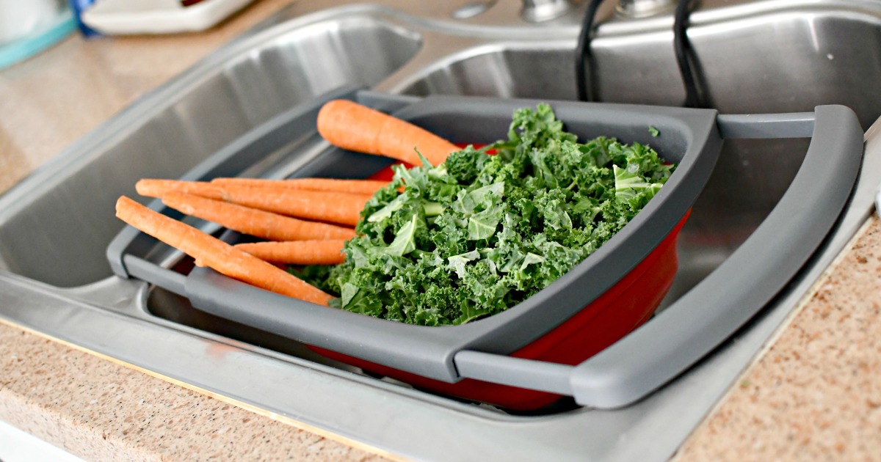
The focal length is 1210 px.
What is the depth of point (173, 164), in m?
1.144
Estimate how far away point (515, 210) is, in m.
0.733
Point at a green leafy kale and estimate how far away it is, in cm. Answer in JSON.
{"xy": [490, 223], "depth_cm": 72.6}
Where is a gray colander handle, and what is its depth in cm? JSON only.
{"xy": [722, 285], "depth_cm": 60.2}
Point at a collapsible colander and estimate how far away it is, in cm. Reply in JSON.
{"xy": [567, 305], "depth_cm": 65.6}
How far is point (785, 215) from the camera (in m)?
0.631
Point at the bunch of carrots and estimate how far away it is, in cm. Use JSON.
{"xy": [283, 205], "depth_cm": 88.1}
